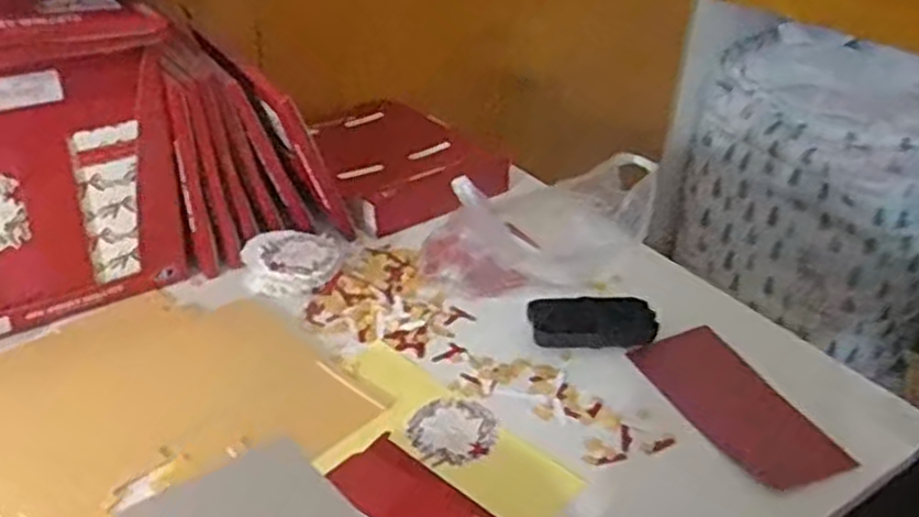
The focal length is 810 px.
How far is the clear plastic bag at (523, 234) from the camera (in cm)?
78.9
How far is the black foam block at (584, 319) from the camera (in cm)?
71.6
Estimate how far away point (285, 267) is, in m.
0.74
